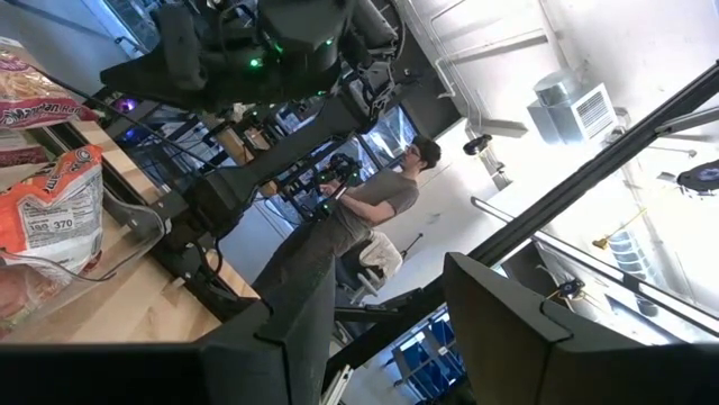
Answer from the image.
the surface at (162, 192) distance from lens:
0.70 m
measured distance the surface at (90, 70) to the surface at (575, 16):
3.85 m
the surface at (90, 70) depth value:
2.87 m
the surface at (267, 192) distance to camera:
1.94 m
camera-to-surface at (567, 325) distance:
0.06 m
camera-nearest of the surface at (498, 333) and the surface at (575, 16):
the surface at (498, 333)
